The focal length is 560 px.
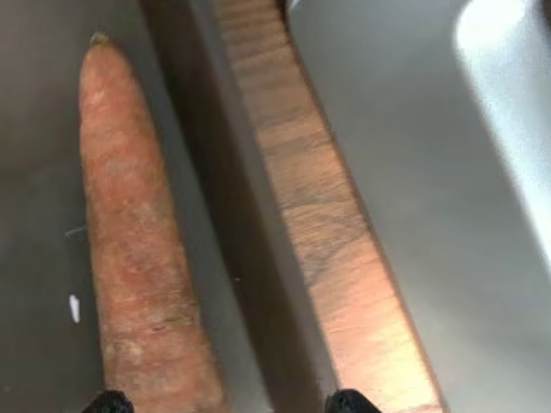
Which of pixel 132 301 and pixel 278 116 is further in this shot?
pixel 278 116

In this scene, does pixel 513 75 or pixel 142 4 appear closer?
pixel 513 75

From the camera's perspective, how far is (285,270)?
0.136 meters

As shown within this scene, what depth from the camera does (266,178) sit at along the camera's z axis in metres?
0.141

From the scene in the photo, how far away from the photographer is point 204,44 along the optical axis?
5.64 inches

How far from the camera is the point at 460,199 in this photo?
12.3cm

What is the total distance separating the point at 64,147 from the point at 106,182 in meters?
0.023

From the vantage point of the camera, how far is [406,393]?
0.505ft

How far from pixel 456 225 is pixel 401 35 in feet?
0.139

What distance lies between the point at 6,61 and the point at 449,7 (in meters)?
0.105

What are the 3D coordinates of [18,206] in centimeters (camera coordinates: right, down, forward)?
(-6.3, 0.0, 13.3)

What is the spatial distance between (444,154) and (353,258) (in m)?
0.044

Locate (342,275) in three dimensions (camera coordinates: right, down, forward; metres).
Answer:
(0.018, 0.019, 0.154)

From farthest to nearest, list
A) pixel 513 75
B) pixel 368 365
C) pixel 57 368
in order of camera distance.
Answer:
pixel 368 365, pixel 57 368, pixel 513 75

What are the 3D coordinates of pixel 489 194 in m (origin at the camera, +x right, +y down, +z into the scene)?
(0.042, -0.002, 0.115)

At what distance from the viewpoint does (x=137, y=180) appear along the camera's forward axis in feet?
0.407

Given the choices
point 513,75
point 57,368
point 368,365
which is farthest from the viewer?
point 368,365

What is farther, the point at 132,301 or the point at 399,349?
the point at 399,349

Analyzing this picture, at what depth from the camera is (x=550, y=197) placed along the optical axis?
0.348 feet

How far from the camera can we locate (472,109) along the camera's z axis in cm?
11.1

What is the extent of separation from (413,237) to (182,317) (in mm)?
61

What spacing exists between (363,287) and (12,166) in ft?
0.317

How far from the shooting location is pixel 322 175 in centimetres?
15.7
